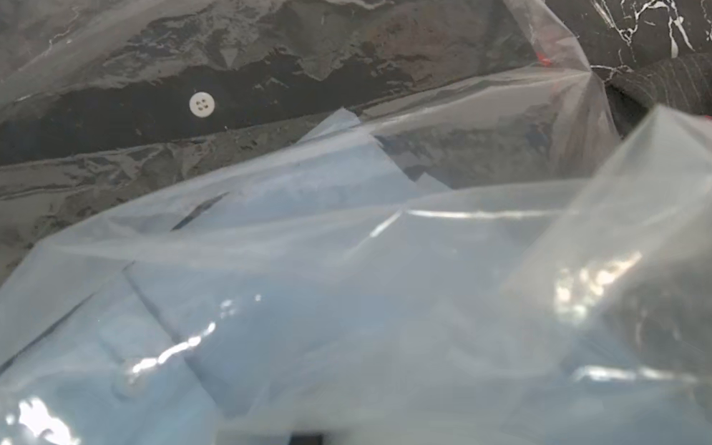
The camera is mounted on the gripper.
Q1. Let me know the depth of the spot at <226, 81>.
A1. 270 mm

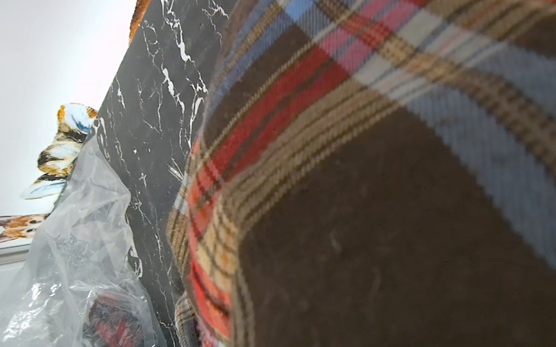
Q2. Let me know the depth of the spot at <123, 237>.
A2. 373 mm

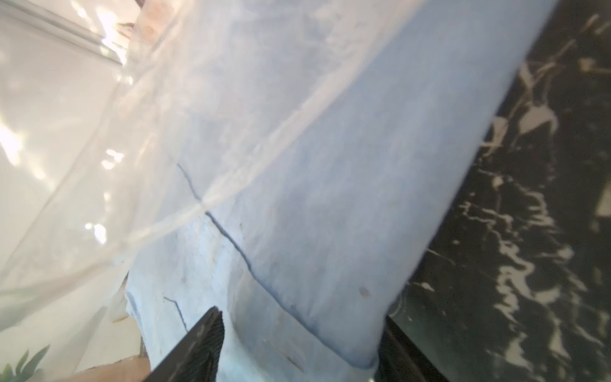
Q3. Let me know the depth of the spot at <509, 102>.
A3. 90 mm

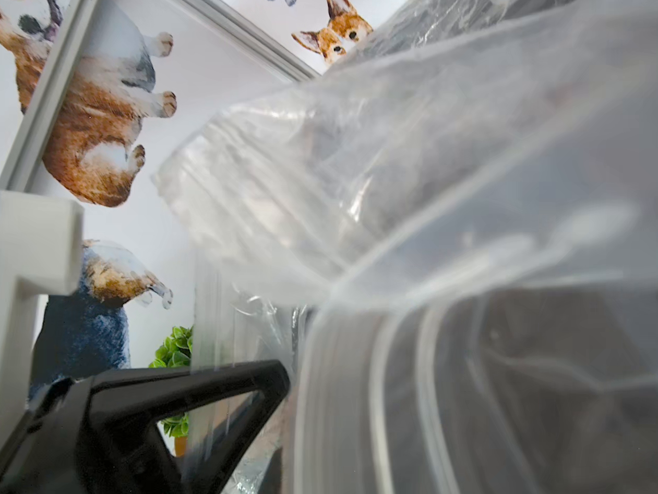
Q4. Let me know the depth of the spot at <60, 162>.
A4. 538 mm

